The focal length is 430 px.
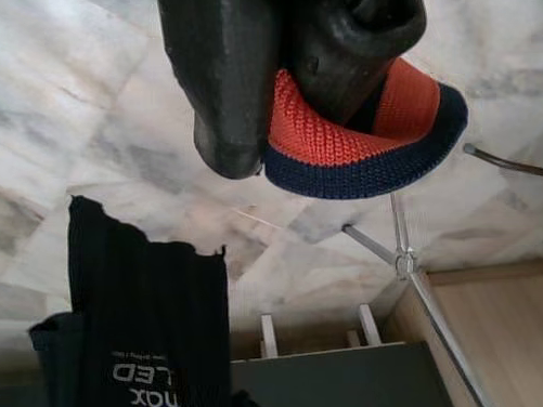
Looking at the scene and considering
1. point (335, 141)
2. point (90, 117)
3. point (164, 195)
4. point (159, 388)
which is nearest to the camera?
point (335, 141)

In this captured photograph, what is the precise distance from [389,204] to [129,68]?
81.3cm

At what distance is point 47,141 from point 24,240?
376 mm

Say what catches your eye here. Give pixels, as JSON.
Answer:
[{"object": "orange-and-navy collar", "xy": [365, 141]}]

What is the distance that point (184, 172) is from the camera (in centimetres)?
106.2

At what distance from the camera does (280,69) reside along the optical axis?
6.9 cm

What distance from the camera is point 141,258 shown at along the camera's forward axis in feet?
2.79

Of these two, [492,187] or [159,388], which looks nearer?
[159,388]

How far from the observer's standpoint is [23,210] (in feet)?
3.50

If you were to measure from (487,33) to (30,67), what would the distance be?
0.92 m

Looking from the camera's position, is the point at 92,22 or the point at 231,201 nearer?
the point at 92,22

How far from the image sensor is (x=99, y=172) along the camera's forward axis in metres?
1.02

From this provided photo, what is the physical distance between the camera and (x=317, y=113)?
0.233 ft

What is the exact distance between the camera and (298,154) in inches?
2.80

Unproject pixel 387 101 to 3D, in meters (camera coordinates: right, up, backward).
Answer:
(0.019, 0.017, -0.071)

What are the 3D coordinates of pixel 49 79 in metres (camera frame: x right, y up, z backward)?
(-0.439, 0.245, -0.829)

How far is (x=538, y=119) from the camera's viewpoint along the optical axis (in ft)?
3.58

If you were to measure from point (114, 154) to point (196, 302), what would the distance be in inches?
15.47
